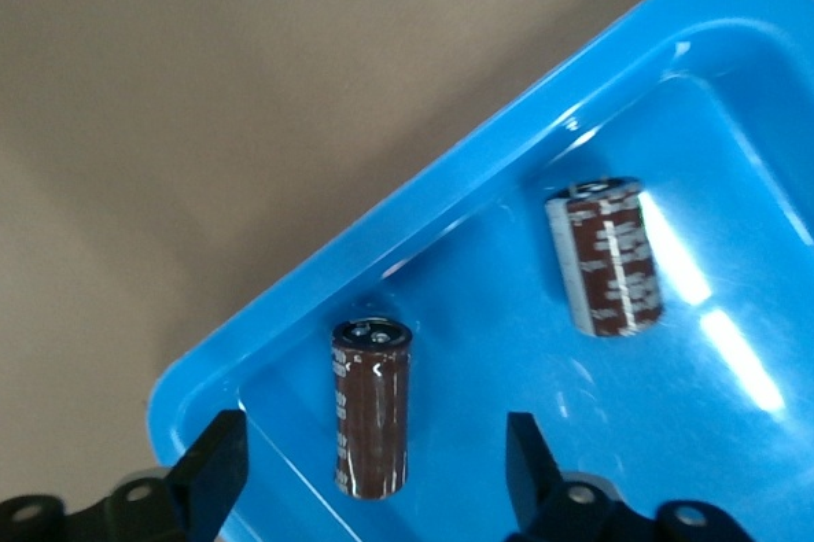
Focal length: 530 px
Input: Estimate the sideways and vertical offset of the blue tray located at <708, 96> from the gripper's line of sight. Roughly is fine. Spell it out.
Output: right one hundred eight millimetres, up one hundred ten millimetres
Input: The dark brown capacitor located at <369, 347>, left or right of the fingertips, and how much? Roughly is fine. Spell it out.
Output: left three millimetres
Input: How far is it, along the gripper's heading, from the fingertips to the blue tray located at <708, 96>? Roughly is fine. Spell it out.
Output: eighteen millimetres
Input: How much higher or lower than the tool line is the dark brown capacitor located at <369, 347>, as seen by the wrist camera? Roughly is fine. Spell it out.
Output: up twenty-six millimetres
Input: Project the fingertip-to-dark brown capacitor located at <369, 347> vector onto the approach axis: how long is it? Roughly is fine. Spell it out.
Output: twenty millimetres
